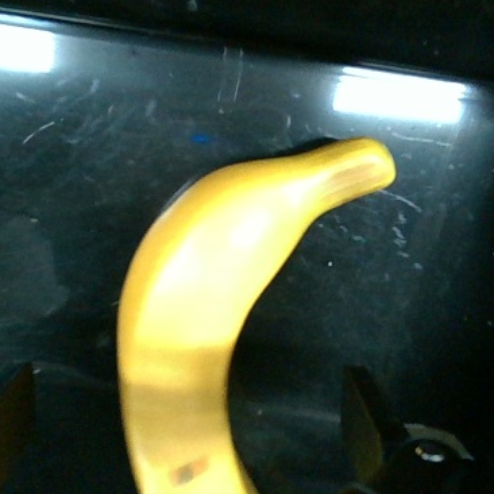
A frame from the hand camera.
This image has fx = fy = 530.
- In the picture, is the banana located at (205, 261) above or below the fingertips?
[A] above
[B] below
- A
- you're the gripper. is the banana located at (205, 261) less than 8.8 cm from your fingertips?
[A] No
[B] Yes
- B
